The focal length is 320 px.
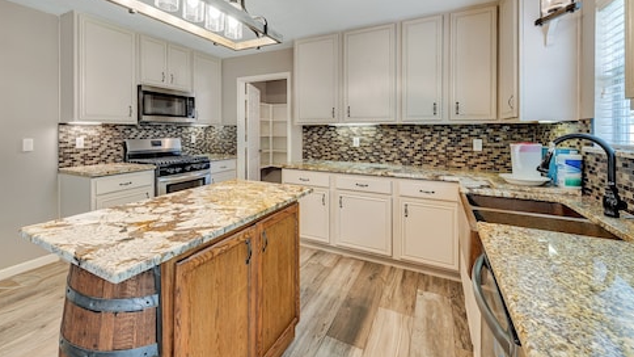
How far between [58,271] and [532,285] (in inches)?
139

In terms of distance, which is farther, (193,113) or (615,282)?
(193,113)

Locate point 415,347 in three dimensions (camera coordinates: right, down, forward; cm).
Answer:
(58, 102, 197)

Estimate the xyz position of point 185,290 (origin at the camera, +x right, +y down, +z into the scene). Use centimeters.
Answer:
(-45, 38, 105)

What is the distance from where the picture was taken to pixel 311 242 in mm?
3521

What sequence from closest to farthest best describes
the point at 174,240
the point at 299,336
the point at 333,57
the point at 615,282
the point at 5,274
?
1. the point at 615,282
2. the point at 174,240
3. the point at 299,336
4. the point at 5,274
5. the point at 333,57

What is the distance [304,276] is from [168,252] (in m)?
2.08

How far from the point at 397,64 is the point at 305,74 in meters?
1.03

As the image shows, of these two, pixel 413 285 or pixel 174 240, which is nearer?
pixel 174 240

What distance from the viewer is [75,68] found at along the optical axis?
2.82 meters

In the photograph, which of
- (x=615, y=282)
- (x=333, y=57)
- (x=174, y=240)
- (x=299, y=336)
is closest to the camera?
(x=615, y=282)

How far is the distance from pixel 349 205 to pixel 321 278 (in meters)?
0.79

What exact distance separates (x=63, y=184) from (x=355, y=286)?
9.66ft

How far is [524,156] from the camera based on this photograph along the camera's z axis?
2.46 m

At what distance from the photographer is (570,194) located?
2014 mm

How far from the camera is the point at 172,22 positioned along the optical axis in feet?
5.12

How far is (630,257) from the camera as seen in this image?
1.01m

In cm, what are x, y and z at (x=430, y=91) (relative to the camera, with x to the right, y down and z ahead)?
(106, -83, 322)

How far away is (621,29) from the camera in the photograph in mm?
1897

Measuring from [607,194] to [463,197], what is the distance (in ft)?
2.40

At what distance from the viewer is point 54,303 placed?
2192 mm

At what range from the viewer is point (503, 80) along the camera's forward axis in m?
2.77
